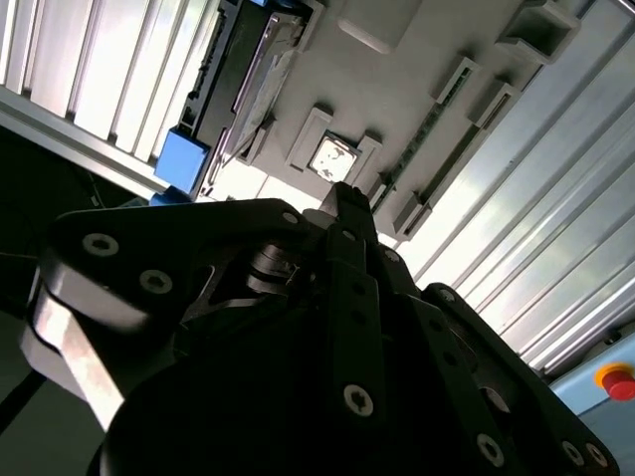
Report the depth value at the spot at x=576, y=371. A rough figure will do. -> About 0.40 m
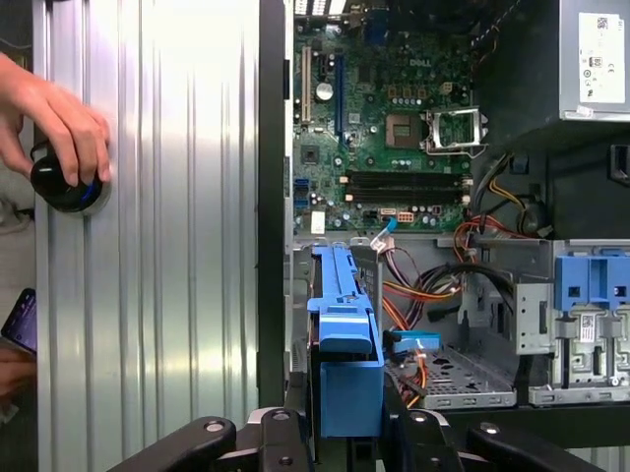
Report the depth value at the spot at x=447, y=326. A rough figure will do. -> About 0.49 m
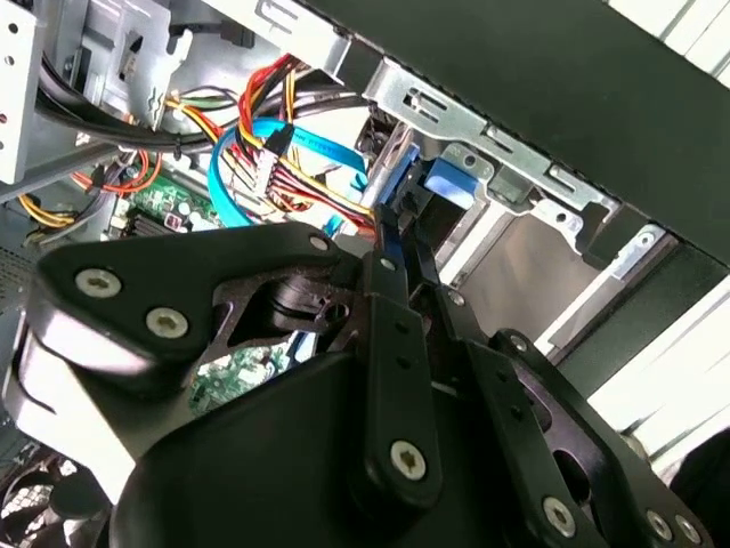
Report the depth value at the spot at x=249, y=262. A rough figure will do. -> About 0.09 m
